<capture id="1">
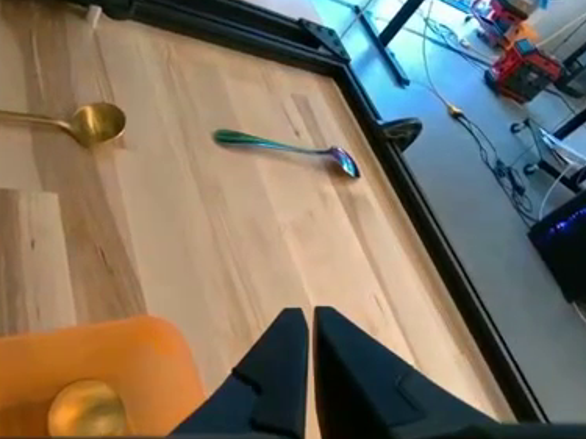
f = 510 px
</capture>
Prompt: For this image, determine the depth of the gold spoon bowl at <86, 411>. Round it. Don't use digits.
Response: Twenty-four centimetres.

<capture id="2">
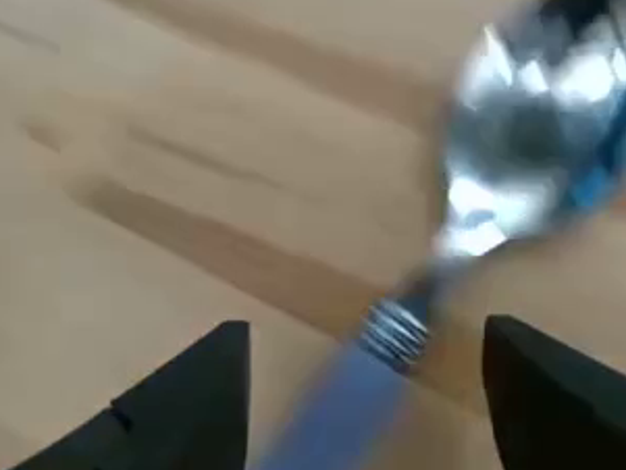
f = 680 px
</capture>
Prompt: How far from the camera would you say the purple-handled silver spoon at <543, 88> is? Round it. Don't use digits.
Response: Twelve centimetres.

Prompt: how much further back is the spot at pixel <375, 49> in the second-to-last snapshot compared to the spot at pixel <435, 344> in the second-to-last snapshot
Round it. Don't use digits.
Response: Two hundred eighty-three centimetres.

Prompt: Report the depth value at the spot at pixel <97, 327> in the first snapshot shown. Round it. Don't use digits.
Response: Twenty-five centimetres.

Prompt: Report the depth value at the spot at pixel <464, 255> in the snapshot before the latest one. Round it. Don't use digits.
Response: Two hundred thirty-nine centimetres.

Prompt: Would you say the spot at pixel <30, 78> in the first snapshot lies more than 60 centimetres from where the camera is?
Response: No.

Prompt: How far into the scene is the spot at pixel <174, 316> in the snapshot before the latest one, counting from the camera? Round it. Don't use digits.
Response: Thirty-two centimetres.

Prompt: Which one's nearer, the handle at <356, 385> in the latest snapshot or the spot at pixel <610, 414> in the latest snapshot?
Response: The spot at pixel <610, 414> in the latest snapshot.

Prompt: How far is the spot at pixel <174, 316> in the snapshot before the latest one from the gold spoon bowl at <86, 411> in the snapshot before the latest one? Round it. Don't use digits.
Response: Nine centimetres.

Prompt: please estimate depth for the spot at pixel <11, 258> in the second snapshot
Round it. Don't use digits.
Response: Fourteen centimetres.

